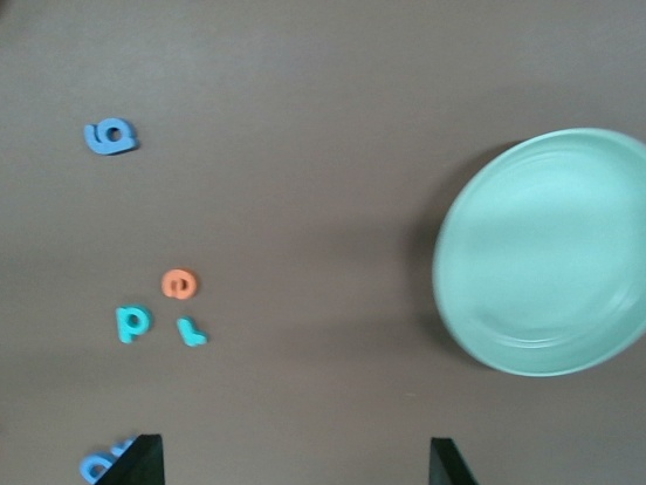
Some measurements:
Cam view up-or-down from the gripper axis for the green plate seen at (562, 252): up
the green plate sideways correction: right 20 cm
depth at the green plate: 37 cm
